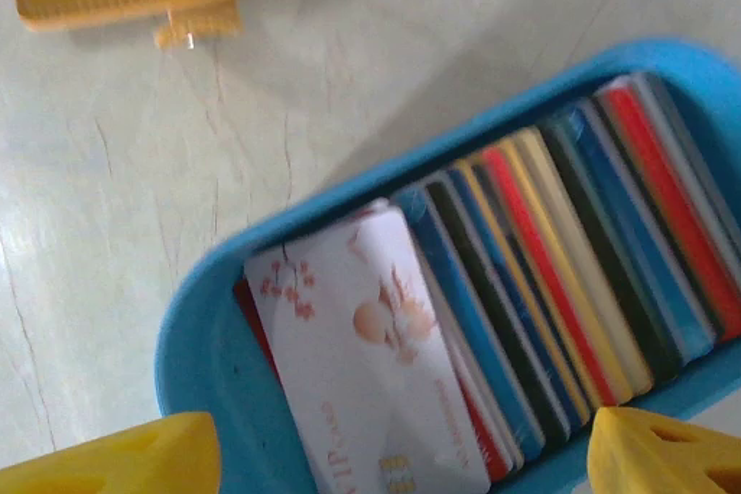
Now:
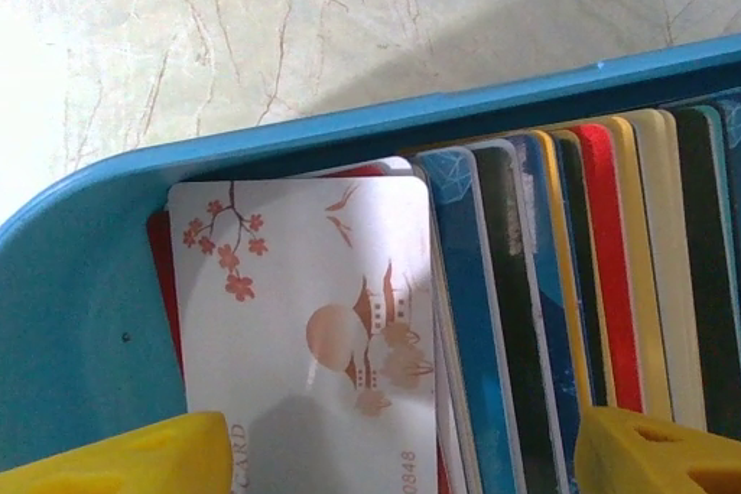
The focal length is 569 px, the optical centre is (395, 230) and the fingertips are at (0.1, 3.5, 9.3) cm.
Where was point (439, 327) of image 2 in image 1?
[432, 294]
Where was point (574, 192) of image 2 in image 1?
[492, 195]
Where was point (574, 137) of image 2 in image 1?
[481, 162]
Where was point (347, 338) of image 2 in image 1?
[380, 320]
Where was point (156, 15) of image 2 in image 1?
[205, 160]
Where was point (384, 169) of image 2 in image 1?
[374, 210]
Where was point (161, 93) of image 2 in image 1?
[219, 207]
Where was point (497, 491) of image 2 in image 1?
[501, 390]
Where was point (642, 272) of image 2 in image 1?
[549, 231]
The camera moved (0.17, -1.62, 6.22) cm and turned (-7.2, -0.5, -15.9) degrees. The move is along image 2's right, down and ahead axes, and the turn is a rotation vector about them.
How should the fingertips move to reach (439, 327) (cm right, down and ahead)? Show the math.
Match in image 1: (432, 294)
Lens distortion: small
Without the rotation = (432, 294) rotated by (7.2, 0.5, 15.9) degrees = (428, 231)
Shift in y = 231 - 327 = -96 px
Pixels from centre = 231 - 230 = 1 px
Depth = (focal length * move down - pixels from centre * move ahead) / shift = (569 * (-1.62) - 1 * 6.22) / (-96) = (-921.78 - 6.22) / (-96) = -928 / (-96) = 9.7 cm
Right of the camera = (x - centre x) * depth / focal length = (439 - 395) * 9.7 / 569 = 0.8 cm
Down from the camera = (y - centre y) * depth / focal length = (327 - 230) * 9.7 / 569 = 1.7 cm
Offset = (right, down, depth) - fingertips = (0.8, 1.7, 9.7) - (0.1, 3.5, 9.3) = (0.7, -1.8, 0.4) cm
Would closing now pinch that exact spot? maybe
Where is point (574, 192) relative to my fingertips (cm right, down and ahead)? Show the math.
Match in image 1: (492, 195)
Lens distortion: small
Without the rotation = (492, 195) rotated by (7.2, 0.5, 15.9) degrees = (514, 152)
Shift in x = 514 - 574 = -60 px
Pixels from centre = 514 - 395 = 119 px
Depth = (focal length * move right - pixels from centre * move ahead) / shift = (569 * 0.17 - 119 * 6.22) / (-60) = (96.73 - 740.18) / (-60) = -643.45 / (-60) = 10.7 cm
Right of the camera = (x - centre x) * depth / focal length = (574 - 395) * 10.7 / 569 = 3.4 cm
Down from the camera = (y - centre y) * depth / focal length = (192 - 230) * 10.7 / 569 = -0.7 cm
Offset = (right, down, depth) - fingertips = (3.4, -0.7, 10.7) - (0.1, 3.5, 9.3) = (3.3, -4.2, 1.4) cm
Would closing now pinch that exact spot? no
